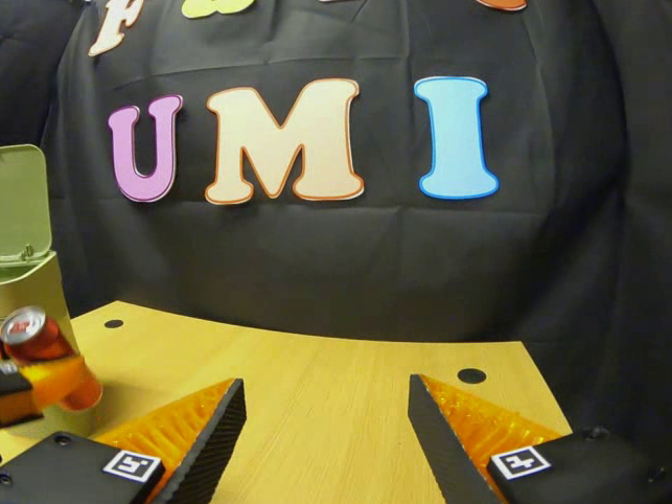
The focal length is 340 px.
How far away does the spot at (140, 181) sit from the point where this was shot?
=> about 30.8 inches
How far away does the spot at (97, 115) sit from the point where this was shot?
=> about 30.5 inches
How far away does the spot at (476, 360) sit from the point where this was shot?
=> about 24.8 inches
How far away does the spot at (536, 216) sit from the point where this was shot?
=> about 24.2 inches
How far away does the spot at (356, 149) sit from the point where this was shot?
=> about 26.4 inches
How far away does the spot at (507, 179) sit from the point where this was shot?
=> about 24.2 inches
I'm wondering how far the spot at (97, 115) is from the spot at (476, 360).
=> about 48.8 inches
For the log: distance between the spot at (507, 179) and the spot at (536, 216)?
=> about 4.2 inches
